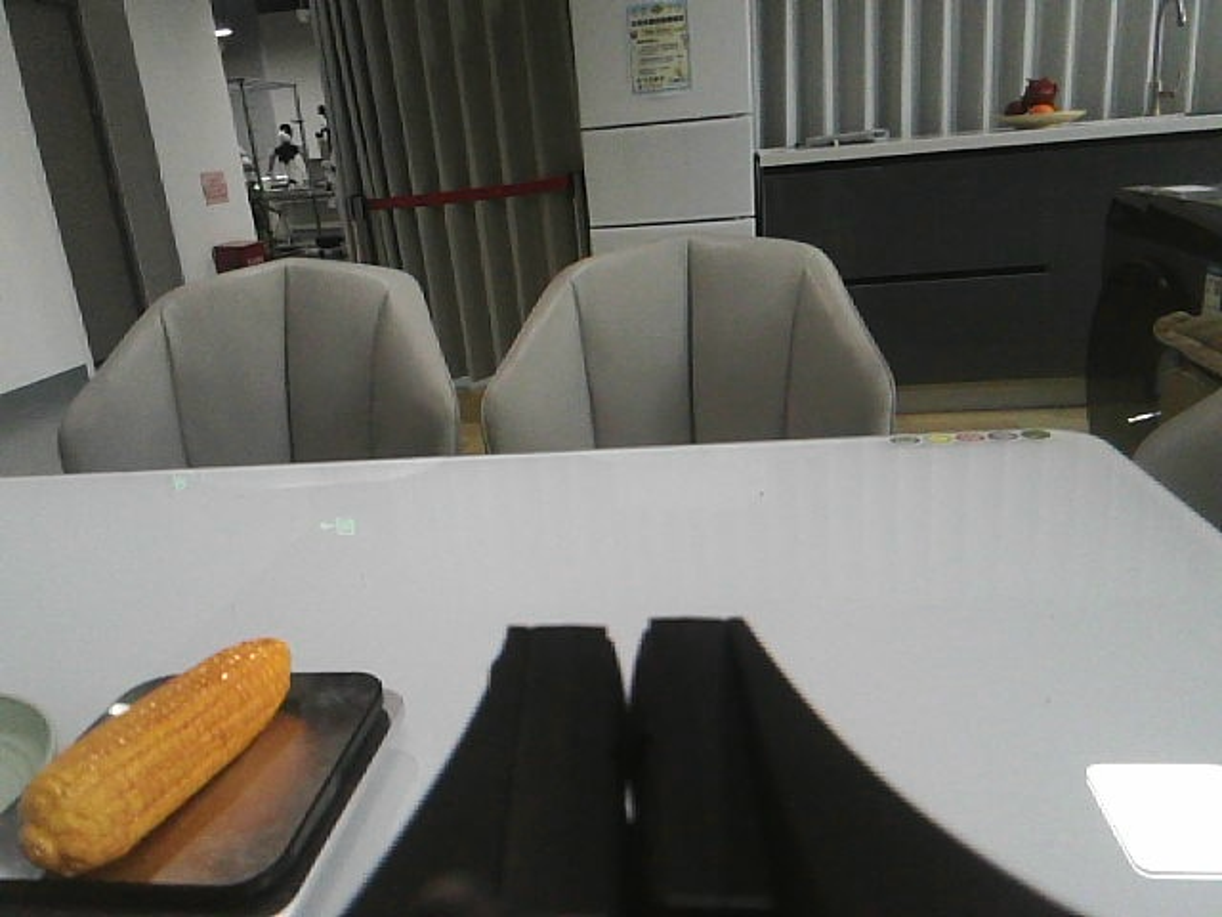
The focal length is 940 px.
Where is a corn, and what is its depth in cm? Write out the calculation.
Location: (134, 768)
Edge pixels: (125, 714), (193, 793)
Span in pixels = √((193 − 125)² + (793 − 714)²) = 104 px
Physical span ≈ 4.3 cm
Depth = focal length × physical span / span in pixels = 940 × 4.3 / 104 = 38.9 cm
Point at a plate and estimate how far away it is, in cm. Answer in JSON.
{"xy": [27, 744], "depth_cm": 48.8}
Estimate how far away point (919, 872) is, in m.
0.073
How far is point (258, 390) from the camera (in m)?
1.245
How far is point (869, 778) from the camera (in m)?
0.086
